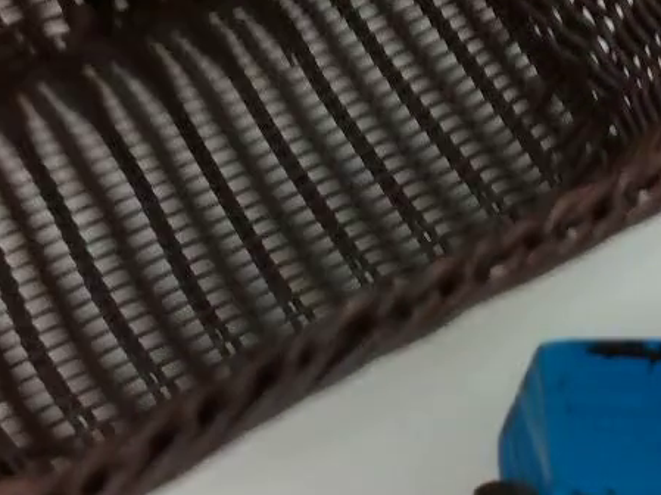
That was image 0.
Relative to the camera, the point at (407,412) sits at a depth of 0.479 m.
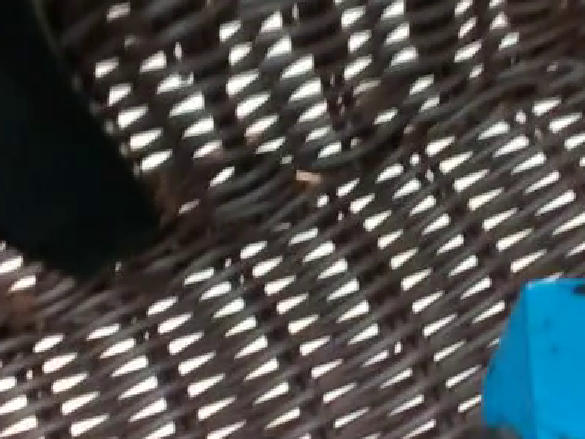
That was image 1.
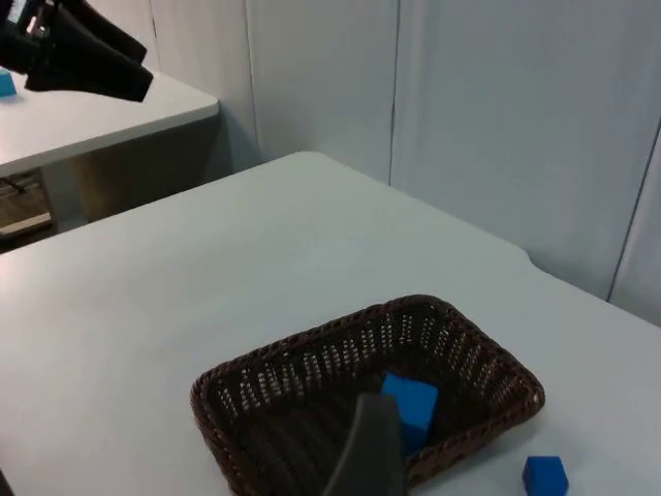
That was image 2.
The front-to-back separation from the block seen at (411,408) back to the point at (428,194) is 0.447 m.
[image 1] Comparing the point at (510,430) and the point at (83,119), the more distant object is the point at (83,119).
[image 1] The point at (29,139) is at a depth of 0.154 m.
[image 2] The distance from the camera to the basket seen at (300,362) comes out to 0.636 m.
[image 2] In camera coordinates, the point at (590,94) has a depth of 0.745 m.
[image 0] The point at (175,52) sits 0.506 m from the camera.
